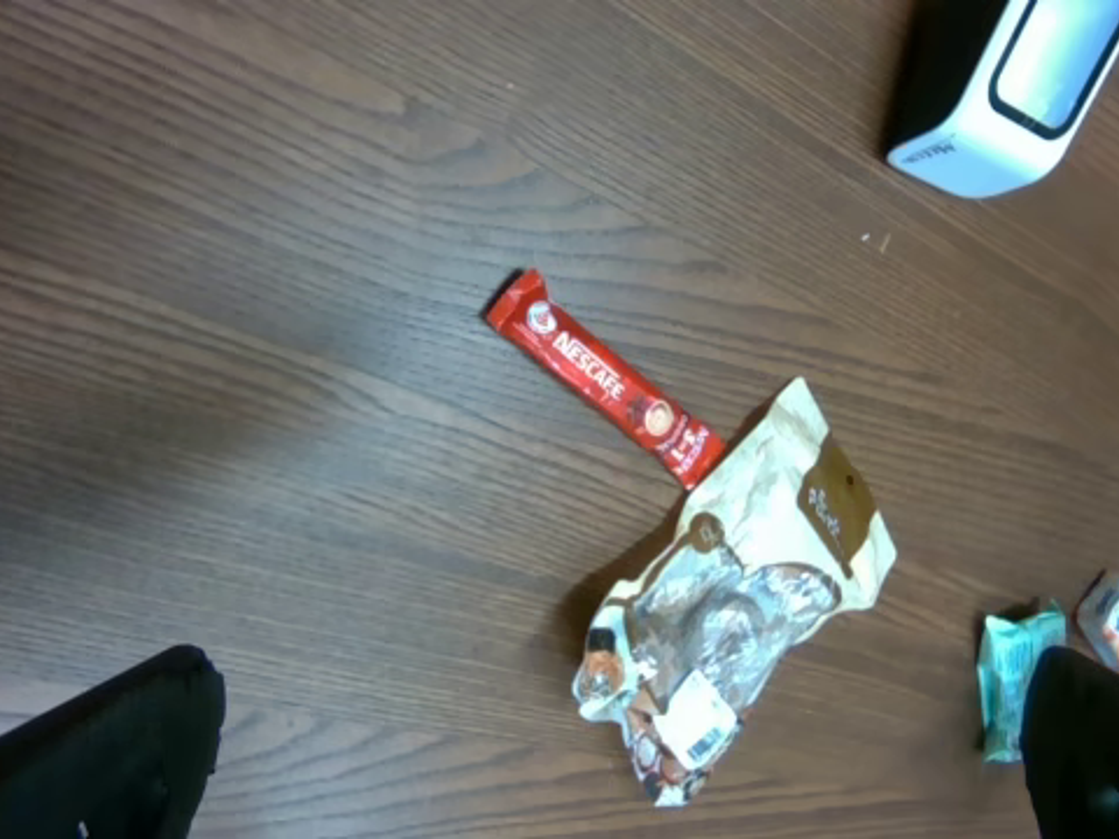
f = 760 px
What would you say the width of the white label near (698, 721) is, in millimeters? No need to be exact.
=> 39 millimetres
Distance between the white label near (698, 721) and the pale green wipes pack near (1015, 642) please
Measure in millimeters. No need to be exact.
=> 290 millimetres
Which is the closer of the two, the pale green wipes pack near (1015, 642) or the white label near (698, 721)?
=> the white label
